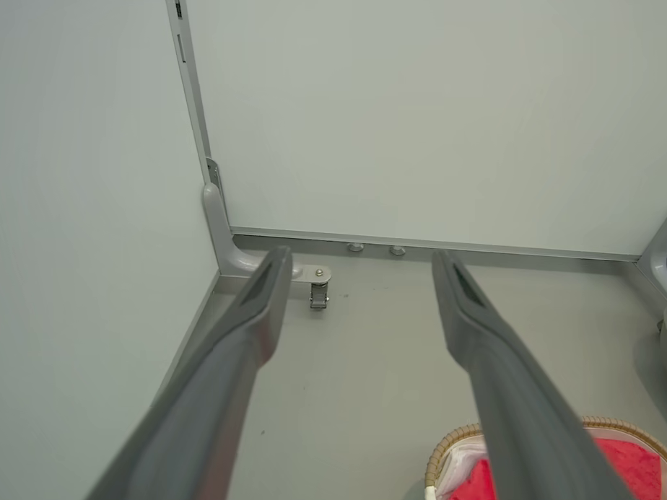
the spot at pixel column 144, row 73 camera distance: 37cm
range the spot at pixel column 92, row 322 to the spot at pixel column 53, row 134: 17cm
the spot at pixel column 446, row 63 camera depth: 51cm
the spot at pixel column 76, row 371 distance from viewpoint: 32cm
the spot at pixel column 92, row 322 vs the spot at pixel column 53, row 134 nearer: The spot at pixel column 53, row 134
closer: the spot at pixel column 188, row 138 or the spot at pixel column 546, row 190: The spot at pixel column 188, row 138
